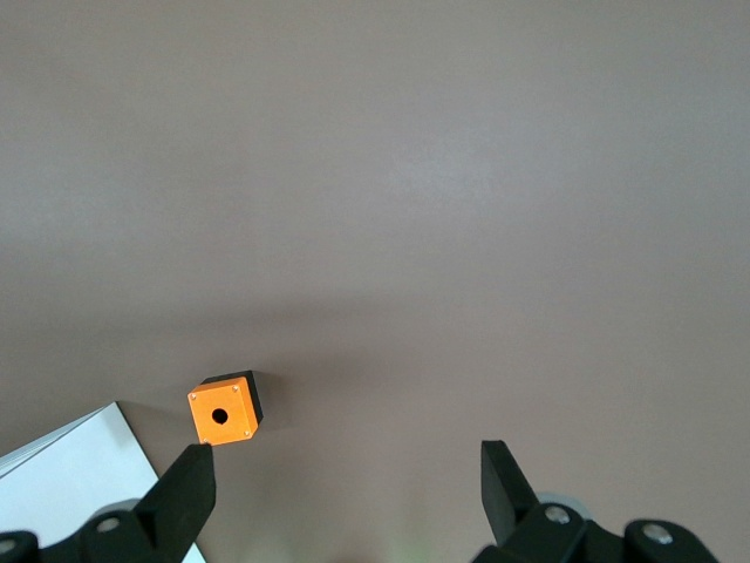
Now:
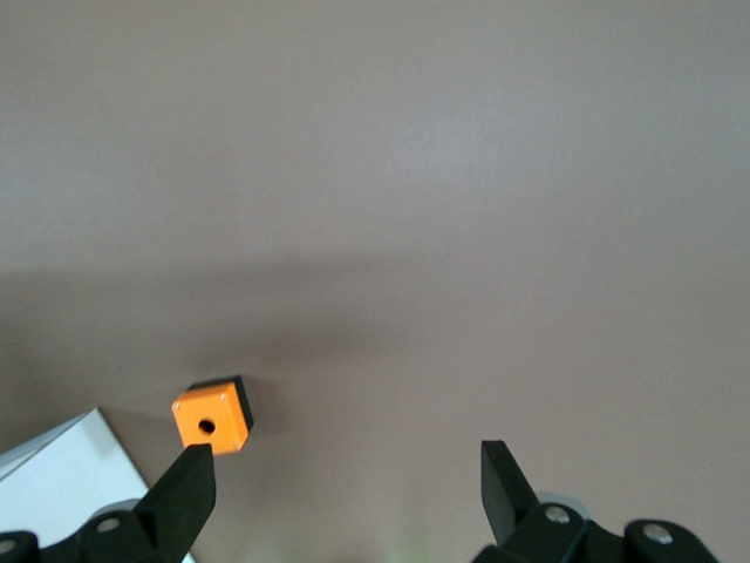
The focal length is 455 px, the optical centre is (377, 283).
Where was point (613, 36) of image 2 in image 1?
[592, 62]
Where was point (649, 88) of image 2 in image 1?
[626, 107]
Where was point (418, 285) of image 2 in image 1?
[419, 285]
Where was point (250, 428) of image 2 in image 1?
[259, 420]
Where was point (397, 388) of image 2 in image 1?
[399, 384]
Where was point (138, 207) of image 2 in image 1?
[162, 212]
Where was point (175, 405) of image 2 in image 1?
[191, 395]
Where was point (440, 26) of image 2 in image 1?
[437, 52]
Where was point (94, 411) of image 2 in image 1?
[112, 404]
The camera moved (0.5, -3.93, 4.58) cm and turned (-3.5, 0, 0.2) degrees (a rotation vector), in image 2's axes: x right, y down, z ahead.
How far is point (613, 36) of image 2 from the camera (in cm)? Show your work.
In image 1: (592, 62)
Lens distortion: small
Without the rotation = (592, 62) rotated by (3.5, 0, -0.2) degrees = (598, 26)
Parallax in x = 598 - 613 = -15 px
Pixels from centre = 598 - 377 = 221 px
Depth = (focal length * move right - pixels from centre * move ahead) / parallax = (455 * 0.5 - 221 * 4.58) / (-15) = (227.5 - 1012.18) / (-15) = -784.68 / (-15) = 52.3 cm
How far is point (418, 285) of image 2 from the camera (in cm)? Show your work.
In image 1: (419, 285)
Lens distortion: small
Without the rotation = (419, 285) rotated by (3.5, 0, -0.2) degrees = (419, 257)
Parallax in y = 257 - 285 = -28 px
Pixels from centre = 257 - 283 = -26 px
Depth = (focal length * move down - pixels from centre * move ahead) / parallax = (455 * (-3.93) - (-26) * 4.58) / (-28) = (-1788.15 - (-119.08)) / (-28) = -1669.07 / (-28) = 59.6 cm
